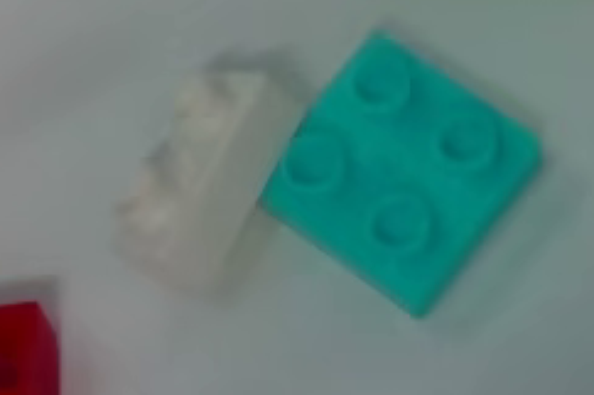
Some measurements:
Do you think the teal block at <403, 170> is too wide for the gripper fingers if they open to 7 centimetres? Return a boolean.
False
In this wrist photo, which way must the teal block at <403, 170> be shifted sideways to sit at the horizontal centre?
left
